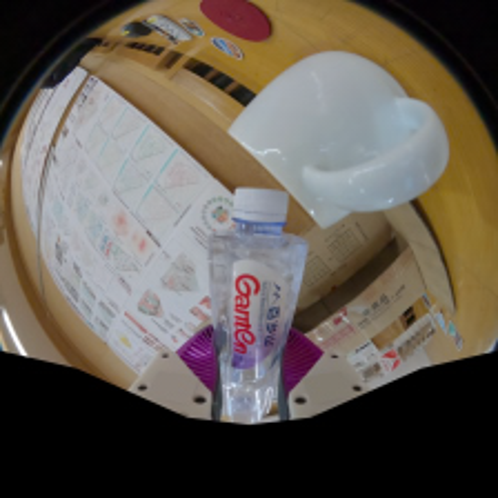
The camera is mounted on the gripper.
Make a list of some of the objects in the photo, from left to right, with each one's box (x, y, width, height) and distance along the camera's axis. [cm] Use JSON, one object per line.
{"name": "white printed poster", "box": [42, 76, 191, 298], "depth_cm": 47.1}
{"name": "cardboard box", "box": [293, 205, 161, 171], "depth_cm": 24.6}

